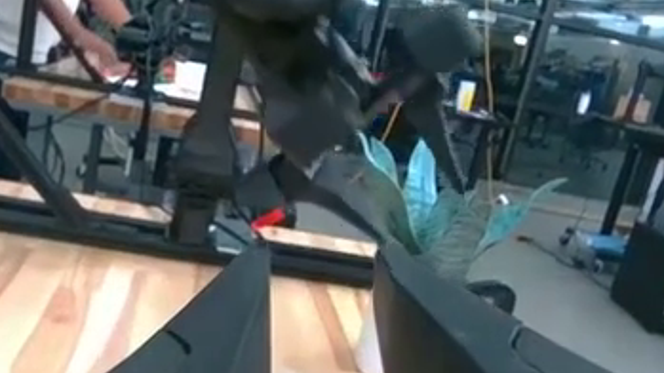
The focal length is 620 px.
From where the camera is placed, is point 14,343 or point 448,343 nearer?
point 448,343

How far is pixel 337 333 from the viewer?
0.662 m

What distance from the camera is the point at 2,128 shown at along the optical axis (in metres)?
0.689

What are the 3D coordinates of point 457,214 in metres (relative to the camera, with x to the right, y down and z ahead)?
(0.110, 0.024, 0.567)

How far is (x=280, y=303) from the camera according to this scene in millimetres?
698

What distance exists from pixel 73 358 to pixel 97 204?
15.22 inches

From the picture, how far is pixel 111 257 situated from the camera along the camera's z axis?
707mm

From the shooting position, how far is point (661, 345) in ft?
10.051

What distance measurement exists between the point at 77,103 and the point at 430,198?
4.380 ft

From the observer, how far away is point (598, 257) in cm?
389.9

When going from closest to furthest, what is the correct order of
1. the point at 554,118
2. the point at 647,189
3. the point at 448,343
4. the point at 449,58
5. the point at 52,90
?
the point at 448,343 < the point at 449,58 < the point at 52,90 < the point at 647,189 < the point at 554,118

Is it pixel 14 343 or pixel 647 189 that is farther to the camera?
pixel 647 189

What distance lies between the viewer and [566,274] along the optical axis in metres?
3.786

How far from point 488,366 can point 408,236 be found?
19.96 inches

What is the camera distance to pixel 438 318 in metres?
0.083

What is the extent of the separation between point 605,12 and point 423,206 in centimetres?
452.2

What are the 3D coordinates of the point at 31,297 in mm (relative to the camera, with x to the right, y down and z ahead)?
(-292, 108, 580)

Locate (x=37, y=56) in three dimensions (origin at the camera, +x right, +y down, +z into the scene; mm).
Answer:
(-899, -398, 1805)

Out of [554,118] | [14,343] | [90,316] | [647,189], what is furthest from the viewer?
[554,118]

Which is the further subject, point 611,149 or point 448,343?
point 611,149

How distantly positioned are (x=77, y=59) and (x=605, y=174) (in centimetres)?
383.7

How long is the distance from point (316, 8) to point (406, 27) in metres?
0.078

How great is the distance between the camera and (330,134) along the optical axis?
1.319 ft
